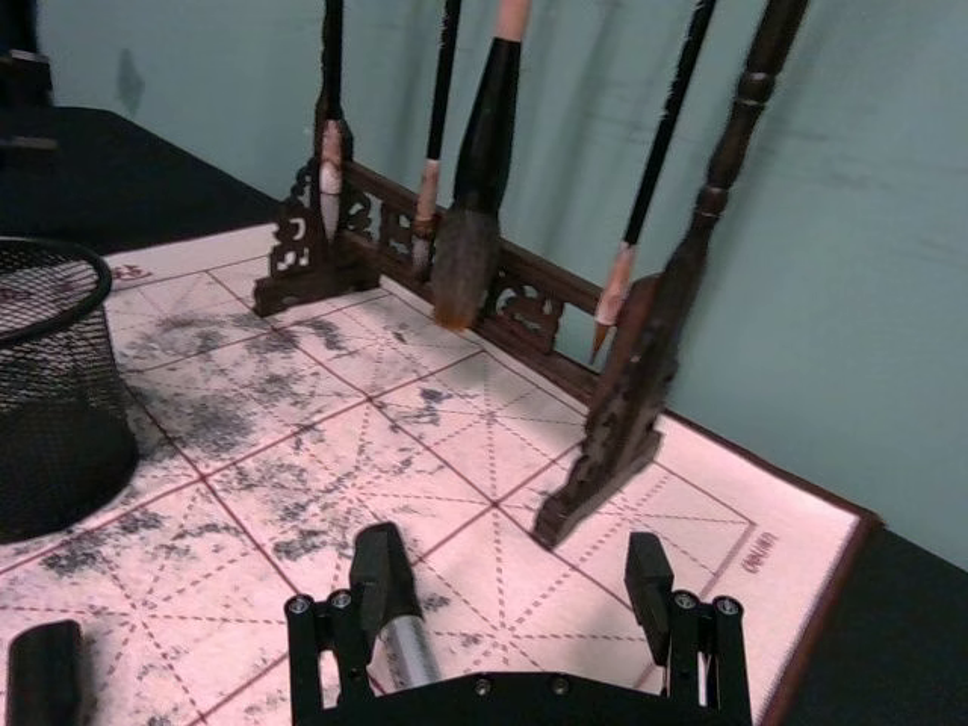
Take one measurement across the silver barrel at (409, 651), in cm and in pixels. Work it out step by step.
Actual size ≈ 1.5 cm
Opposite edges: (389, 658), (428, 645)
Size in the image = sqrt((428 - 389)^2 + (658 - 645)^2) = 41 px
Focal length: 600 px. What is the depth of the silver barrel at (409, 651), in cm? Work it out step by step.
Depth = focal length * actual size / size in the image = 600 * 1.5 / 41 = 22.0 cm
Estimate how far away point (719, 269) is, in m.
0.36
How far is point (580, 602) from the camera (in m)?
0.26
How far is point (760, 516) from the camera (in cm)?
32.4
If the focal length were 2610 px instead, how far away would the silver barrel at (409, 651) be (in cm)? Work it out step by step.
Depth = focal length * actual size / size in the image = 2610 * 1.5 / 41 = 95.5 cm
